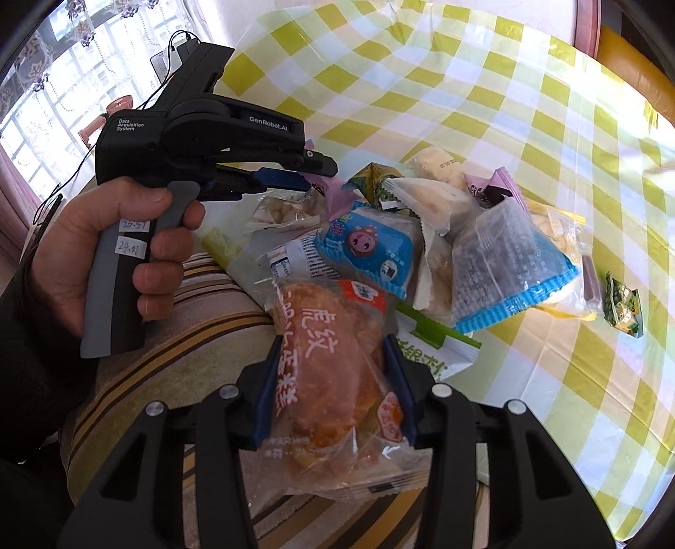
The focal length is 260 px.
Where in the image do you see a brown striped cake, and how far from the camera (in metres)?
[333,359], 0.099 metres

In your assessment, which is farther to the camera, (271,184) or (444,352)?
(271,184)

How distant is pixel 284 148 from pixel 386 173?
75 mm

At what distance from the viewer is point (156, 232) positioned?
12.0 centimetres

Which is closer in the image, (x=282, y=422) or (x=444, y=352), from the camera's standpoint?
(x=282, y=422)

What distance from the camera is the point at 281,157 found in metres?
0.160

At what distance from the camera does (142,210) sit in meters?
0.109

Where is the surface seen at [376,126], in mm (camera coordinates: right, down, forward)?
(52, -194, 289)

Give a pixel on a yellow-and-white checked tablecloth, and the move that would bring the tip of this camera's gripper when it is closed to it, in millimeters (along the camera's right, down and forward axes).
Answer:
(464, 85), offset (215, -364, 181)

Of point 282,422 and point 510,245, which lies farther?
point 510,245

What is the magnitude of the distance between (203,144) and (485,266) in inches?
6.46

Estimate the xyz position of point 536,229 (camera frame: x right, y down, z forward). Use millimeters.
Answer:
(99, -24, 100)

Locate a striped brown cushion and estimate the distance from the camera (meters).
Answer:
[168, 338], 0.141 meters

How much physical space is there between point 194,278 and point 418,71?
1.569 ft

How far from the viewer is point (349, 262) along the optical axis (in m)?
0.159

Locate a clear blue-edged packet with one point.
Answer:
[506, 262]

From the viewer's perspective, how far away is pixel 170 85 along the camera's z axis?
96mm

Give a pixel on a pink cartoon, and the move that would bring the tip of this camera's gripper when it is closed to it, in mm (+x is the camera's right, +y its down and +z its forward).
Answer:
(371,249), offset (20, -53, 23)

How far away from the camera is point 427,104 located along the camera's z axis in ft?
1.002

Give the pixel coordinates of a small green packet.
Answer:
(624, 308)

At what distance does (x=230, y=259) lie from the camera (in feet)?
0.738

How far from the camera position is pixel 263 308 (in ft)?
0.648

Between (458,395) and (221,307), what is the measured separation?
16.2cm
